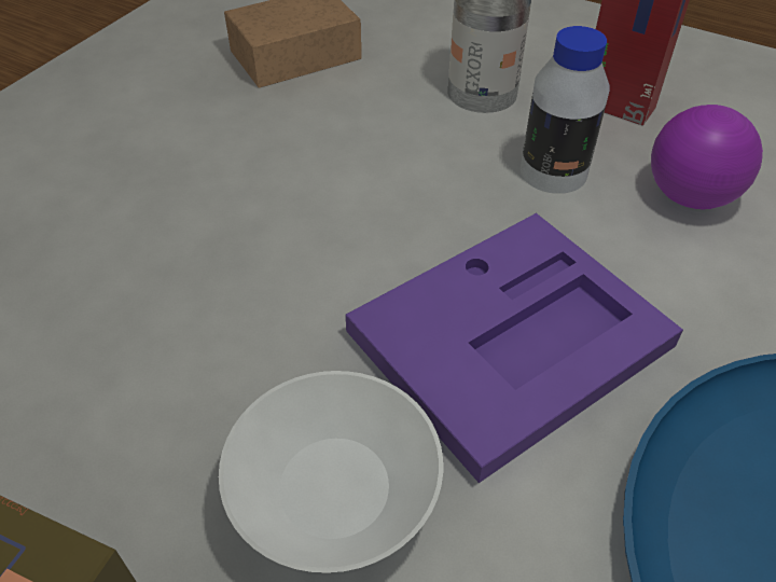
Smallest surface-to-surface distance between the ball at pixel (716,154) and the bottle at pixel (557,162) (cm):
3.6cm
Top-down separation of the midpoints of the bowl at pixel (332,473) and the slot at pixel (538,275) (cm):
17.2cm
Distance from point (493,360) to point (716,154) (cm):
19.0cm
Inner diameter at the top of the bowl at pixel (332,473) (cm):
9.9cm
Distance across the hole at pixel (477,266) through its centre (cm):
1.4cm
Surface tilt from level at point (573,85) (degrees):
62 deg
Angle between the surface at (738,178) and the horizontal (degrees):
77 deg
